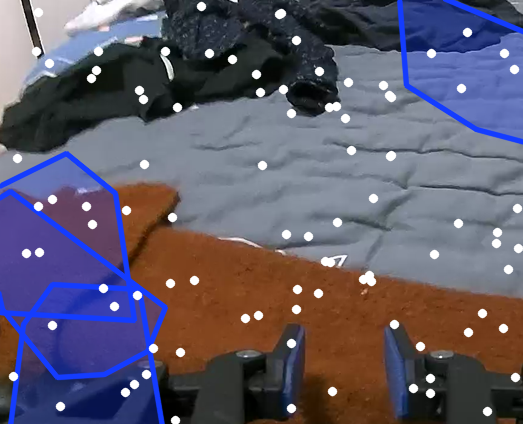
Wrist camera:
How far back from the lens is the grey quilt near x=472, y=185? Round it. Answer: I'd say 30 centimeters.
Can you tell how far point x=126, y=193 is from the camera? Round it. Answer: It's about 35 centimeters away.
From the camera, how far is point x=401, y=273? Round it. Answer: Around 24 centimeters.
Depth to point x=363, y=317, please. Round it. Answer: It's roughly 19 centimeters from the lens.
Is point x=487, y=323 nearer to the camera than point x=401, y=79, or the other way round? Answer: Should be point x=487, y=323.
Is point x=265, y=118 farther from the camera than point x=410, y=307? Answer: Yes
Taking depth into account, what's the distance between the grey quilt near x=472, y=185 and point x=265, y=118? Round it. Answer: Just about 23 centimeters.
